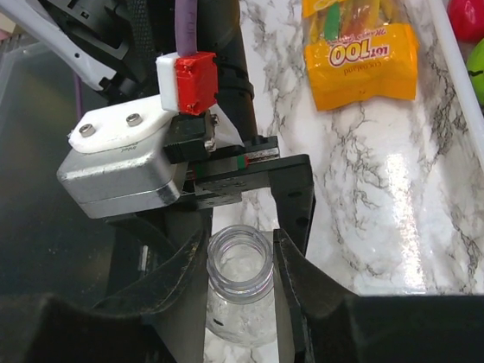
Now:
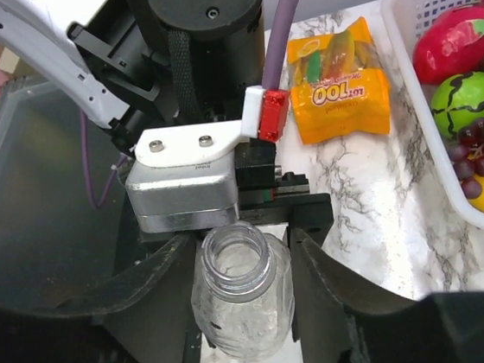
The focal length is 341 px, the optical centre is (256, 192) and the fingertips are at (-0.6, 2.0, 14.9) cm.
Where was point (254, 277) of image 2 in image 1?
[259, 281]
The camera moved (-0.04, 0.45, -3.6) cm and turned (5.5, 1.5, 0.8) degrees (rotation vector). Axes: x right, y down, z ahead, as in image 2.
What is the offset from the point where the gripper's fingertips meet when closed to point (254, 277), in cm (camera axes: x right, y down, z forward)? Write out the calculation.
Match in image 1: (259, 281)
Lens distortion: small
Without the rotation = (259, 281) rotated by (-5.5, -1.5, -0.8) degrees = (252, 317)
Parallax in y = 317 - 277 = 40 px
Pixels from centre = 317 - 192 = 125 px
Depth = (focal length × move down - pixels from centre × move ahead) / parallax = (341 × 0.45 - 125 × (-3.6)) / 40 = (153.45 - (-450)) / 40 = 603.45 / 40 = 15.1 cm
Right of the camera = (x - centre x) × depth / focal length = (254 - 256) × 15.1 / 341 = -0.1 cm
Down from the camera = (y - centre y) × depth / focal length = (277 - 192) × 15.1 / 341 = 3.8 cm
Offset = (right, down, depth) - fingertips = (-0.1, 3.8, 15.1) - (-0.6, 2.0, 14.9) = (0.5, 1.8, 0.2) cm
Is that point where the fingertips would close? maybe
